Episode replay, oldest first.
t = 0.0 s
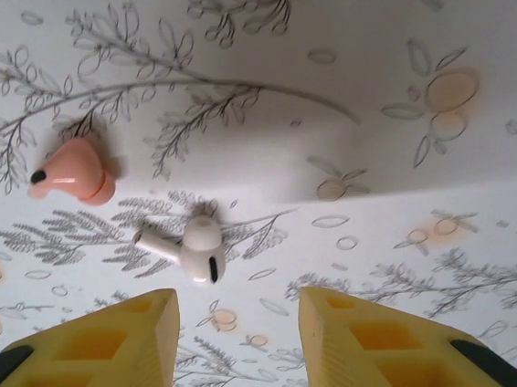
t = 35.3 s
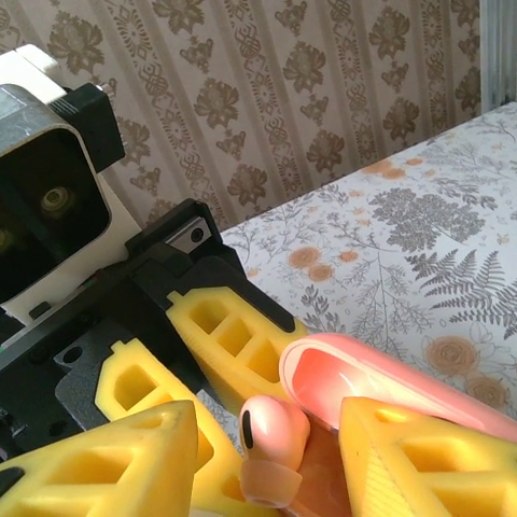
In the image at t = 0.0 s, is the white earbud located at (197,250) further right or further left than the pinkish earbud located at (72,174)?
right
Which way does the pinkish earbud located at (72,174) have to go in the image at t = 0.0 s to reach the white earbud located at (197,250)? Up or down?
down
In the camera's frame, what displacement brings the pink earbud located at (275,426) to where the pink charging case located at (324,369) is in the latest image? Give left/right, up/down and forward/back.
right 1 cm, up 1 cm, forward 1 cm
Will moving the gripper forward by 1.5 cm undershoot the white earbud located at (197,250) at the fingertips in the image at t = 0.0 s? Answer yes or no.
yes
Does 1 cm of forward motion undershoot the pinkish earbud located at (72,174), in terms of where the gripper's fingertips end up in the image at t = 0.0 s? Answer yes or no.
yes
